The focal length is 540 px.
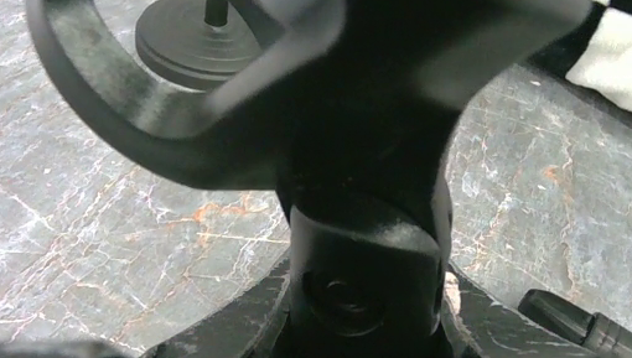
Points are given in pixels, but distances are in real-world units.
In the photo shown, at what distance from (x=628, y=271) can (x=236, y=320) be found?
335 mm

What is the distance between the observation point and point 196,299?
0.274 metres

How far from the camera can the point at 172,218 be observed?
1.001 ft

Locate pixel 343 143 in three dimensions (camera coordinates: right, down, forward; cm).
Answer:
(0.4, -0.5, 6.9)

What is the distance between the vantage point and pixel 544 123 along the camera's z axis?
17.17 inches

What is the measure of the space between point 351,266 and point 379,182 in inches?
0.55

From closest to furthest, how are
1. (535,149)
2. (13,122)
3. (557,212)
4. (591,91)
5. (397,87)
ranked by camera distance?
(397,87)
(13,122)
(557,212)
(535,149)
(591,91)

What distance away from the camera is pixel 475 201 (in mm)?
357

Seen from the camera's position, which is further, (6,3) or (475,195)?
(6,3)

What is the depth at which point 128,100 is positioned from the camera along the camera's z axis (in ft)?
0.257

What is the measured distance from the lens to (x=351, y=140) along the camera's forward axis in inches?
2.69

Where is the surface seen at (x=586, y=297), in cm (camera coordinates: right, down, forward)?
(16.8, 7.4, 31.5)

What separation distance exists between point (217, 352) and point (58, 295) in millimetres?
220

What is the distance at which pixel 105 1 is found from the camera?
437 mm

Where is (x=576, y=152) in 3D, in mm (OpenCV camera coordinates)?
(213, -21, 417)

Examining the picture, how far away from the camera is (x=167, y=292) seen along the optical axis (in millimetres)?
274

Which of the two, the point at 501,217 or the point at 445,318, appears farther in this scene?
the point at 501,217

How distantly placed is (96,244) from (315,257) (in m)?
0.234

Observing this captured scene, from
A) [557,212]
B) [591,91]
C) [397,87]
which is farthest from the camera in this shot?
[591,91]

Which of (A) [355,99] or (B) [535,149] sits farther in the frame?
(B) [535,149]

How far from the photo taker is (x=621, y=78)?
1.405ft

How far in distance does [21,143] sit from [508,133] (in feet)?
1.101

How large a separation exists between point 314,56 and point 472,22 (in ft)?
0.058
